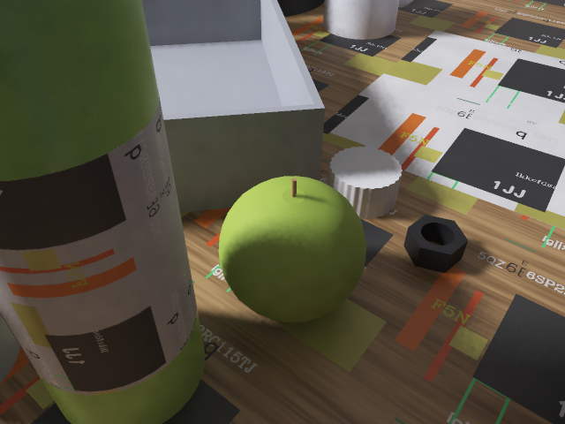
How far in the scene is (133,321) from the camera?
0.18 metres

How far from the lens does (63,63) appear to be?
0.11 metres

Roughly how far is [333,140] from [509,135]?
155 mm

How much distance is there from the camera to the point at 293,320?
0.811 ft

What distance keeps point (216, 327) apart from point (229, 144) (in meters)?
0.12

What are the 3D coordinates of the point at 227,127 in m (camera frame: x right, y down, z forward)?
(-0.035, -0.053, 0.304)

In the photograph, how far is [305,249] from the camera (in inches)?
8.92

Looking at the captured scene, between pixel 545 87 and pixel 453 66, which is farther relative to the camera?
pixel 453 66

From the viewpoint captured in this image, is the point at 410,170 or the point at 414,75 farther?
the point at 414,75

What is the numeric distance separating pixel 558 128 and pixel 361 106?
6.90 inches

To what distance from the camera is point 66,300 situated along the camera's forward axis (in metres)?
0.16

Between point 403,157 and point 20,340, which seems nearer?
point 20,340

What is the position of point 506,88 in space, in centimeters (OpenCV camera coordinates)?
(22.6, -12.4, 48.7)

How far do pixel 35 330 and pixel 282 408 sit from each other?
121 mm

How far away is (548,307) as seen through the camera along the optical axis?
11.10 inches

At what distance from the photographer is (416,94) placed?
476 millimetres

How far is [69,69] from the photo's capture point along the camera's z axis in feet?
0.38

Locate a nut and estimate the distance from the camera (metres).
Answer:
[438,235], 0.317 metres
